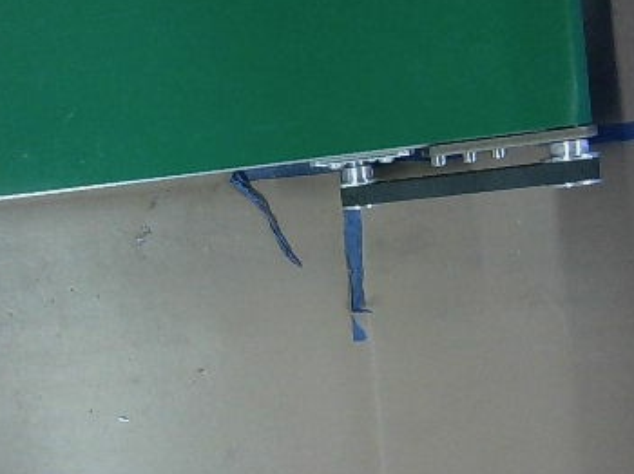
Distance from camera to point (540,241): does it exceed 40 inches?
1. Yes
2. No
2

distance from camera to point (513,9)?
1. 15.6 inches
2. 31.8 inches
1

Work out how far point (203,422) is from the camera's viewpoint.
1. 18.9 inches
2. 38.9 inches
1

